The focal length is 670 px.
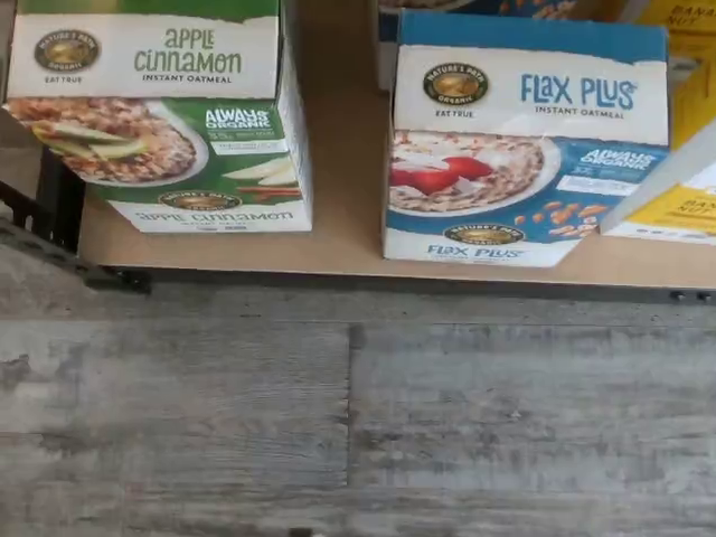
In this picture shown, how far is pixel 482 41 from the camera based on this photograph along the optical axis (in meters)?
0.310

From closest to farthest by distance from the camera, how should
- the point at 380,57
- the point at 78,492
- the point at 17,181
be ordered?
the point at 380,57
the point at 78,492
the point at 17,181

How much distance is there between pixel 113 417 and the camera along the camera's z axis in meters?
0.560

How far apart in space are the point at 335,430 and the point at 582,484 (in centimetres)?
20.3

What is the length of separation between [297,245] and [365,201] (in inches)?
2.39

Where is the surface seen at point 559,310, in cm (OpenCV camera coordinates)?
(16.2, 2.5, 56.8)

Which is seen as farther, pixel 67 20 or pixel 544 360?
pixel 544 360

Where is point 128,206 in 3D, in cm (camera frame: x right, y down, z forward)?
(-15.3, -4.8, 43.4)

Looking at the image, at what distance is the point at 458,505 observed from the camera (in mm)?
542

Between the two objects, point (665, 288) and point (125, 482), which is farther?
point (125, 482)

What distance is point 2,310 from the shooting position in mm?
577

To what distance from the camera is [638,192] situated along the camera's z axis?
429mm

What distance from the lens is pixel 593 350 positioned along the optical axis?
56.2 centimetres

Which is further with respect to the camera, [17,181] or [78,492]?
[17,181]

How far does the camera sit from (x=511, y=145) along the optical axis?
1.011 ft

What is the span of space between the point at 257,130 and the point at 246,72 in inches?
1.10

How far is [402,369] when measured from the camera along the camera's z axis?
561 millimetres

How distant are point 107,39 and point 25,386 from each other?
0.363m

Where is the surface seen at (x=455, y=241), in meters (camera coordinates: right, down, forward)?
(0.056, -0.025, 0.430)

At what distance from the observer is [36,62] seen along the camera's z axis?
0.308 m

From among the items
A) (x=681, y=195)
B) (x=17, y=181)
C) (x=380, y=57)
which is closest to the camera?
(x=681, y=195)

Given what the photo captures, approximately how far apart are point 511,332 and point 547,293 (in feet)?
0.151

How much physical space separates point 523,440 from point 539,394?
4.0 centimetres
